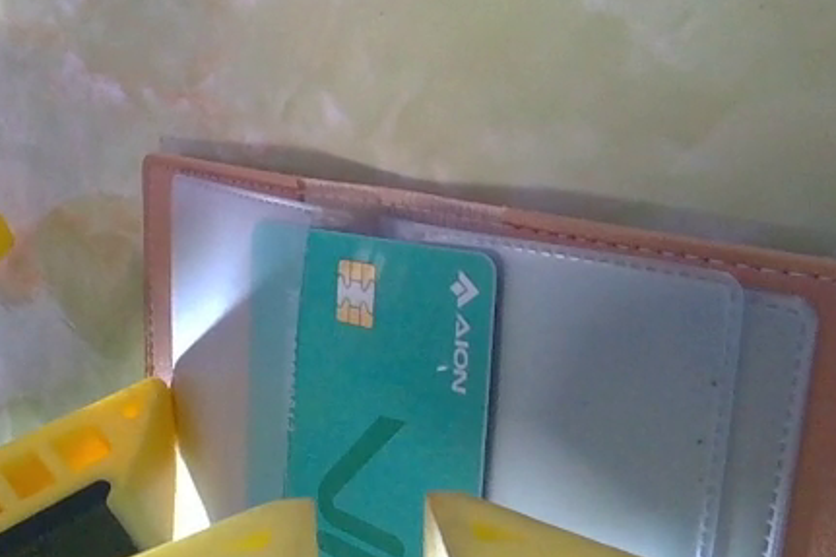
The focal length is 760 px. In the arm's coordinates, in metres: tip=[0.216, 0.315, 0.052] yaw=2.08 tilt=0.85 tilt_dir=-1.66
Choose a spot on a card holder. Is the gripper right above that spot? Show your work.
Card holder: at (619, 389)
Spot straight below the gripper: (526, 462)
Offset right in the image: about 0.015 m
Offset up in the image: about 0.013 m
Image right, in the arm's axes = (cos(yaw), sin(yaw)) = (cos(2.08), sin(2.08)) = (-0.487, 0.873)
Image up, in the arm's axes = (-sin(yaw), cos(yaw)) = (-0.873, -0.487)
Move = offset right * image right + offset up * image up = 0.015 * (-0.487, 0.873) + 0.013 * (-0.873, -0.487) = (-0.019, 0.007) m
New position = tip + move = (0.216, 0.315) + (-0.019, 0.007) = (0.197, 0.322) m
Length of the move = sqrt((-0.019)^2 + 0.007^2) = 0.02025 m
Lined up (within 0.02 m)? 0.02025 >= 0.02, so no
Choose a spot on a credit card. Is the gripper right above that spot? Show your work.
Credit card: at (398, 352)
Spot straight below the gripper: (526, 462)
Offset right in the image: about -0.022 m
Offset up in the image: about 0.016 m
Image right, in the arm's axes = (cos(yaw), sin(yaw)) = (cos(2.08), sin(2.08)) = (-0.487, 0.873)
Image up, in the arm's axes = (-sin(yaw), cos(yaw)) = (-0.873, -0.487)
Move = offset right * image right + offset up * image up = -0.022 * (-0.487, 0.873) + 0.016 * (-0.873, -0.487) = (-0.003, -0.027) m
New position = tip + move = (0.216, 0.315) + (-0.003, -0.027) = (0.213, 0.288) m
Length of the move = sqrt((-0.003)^2 + (-0.027)^2) = 0.027 m
Lined up (within 0.02 m)? 0.027 >= 0.02, so no
